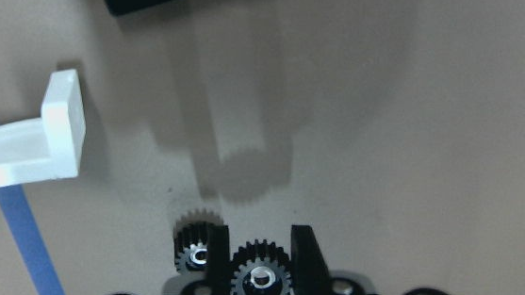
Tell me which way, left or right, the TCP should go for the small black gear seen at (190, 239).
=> left
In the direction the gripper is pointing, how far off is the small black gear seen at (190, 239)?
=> 1.0 cm
